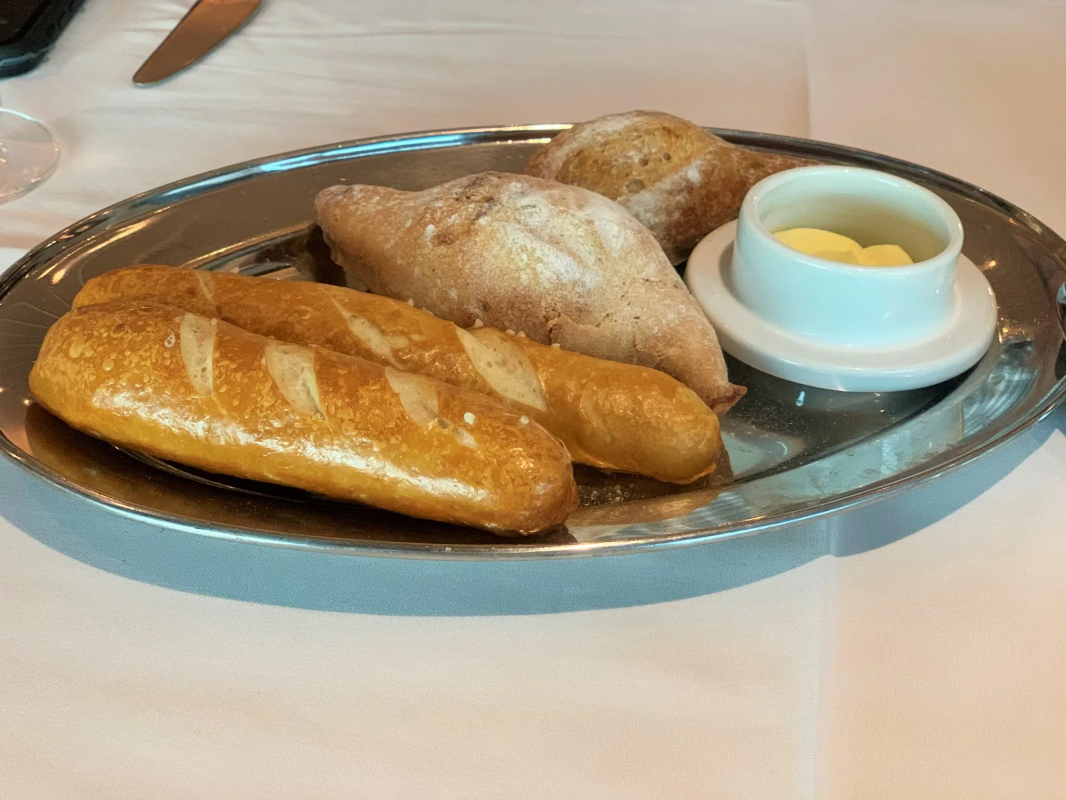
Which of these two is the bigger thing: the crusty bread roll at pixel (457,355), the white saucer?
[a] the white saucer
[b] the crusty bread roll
b
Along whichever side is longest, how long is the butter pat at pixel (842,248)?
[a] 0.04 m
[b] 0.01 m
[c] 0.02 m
a
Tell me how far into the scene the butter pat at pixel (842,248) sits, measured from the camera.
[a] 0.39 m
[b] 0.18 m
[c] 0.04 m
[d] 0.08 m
a
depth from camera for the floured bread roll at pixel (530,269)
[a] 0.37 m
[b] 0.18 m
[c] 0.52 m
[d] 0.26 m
a
